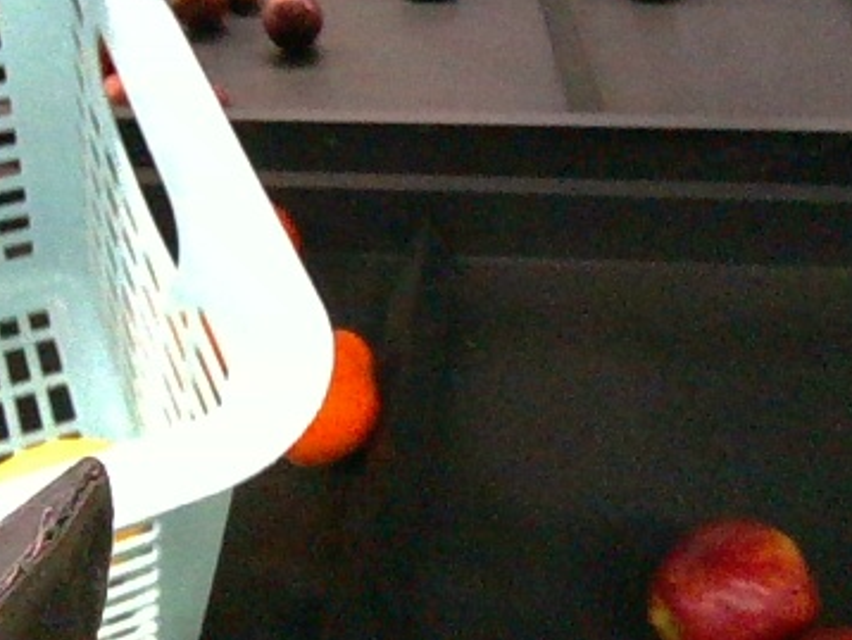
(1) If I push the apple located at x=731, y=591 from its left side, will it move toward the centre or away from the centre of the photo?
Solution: away from the centre
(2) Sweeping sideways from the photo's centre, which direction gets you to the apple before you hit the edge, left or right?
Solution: right
